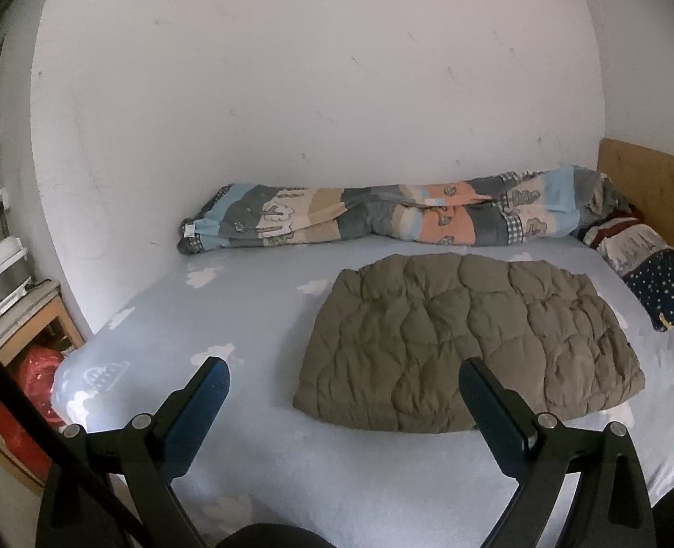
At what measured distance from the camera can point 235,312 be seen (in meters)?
0.66

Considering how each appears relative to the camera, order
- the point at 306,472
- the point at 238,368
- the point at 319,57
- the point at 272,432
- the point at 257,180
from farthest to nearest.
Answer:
the point at 257,180 → the point at 319,57 → the point at 238,368 → the point at 272,432 → the point at 306,472

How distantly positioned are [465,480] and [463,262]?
13.34 inches

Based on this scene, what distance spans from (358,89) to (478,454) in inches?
53.52

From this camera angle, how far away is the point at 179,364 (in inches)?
19.71

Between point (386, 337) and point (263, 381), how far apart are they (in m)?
0.23

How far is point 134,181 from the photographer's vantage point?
0.76 m

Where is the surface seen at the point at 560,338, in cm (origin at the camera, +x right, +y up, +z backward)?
(31.9, -9.2, -31.3)

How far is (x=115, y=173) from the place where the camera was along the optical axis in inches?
26.41

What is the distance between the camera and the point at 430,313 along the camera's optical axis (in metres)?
0.40

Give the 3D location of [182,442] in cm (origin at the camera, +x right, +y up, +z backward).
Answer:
(-4.7, -5.0, -6.6)

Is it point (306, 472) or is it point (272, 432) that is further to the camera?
point (272, 432)

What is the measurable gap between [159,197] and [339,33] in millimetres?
1053

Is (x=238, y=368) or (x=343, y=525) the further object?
(x=238, y=368)

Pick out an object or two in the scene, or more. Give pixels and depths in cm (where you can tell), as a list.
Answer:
- appliance (0,273)
- olive-brown quilted garment (473,339): 34.0 cm
- rolled patterned quilt (393,219): 89.7 cm
- small shelf (24,321)
- pale blue bed sheet (253,321): 61.8 cm

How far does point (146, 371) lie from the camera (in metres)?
0.48

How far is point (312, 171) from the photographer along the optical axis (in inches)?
53.34

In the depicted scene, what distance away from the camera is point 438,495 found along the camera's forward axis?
250 mm
